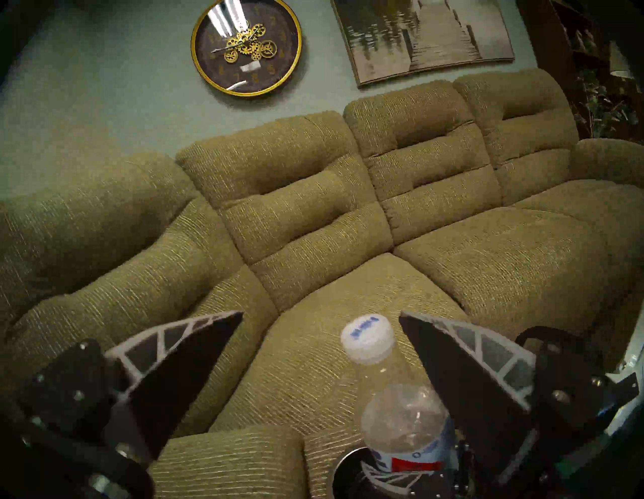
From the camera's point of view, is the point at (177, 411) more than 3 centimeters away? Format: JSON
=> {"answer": true}
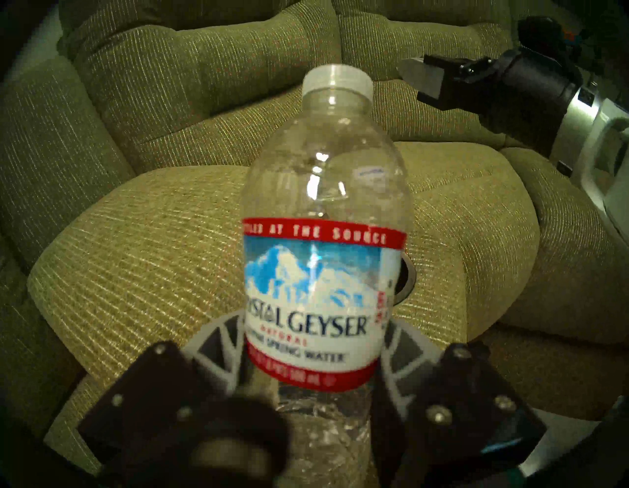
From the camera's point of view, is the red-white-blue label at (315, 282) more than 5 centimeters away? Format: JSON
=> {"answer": true}
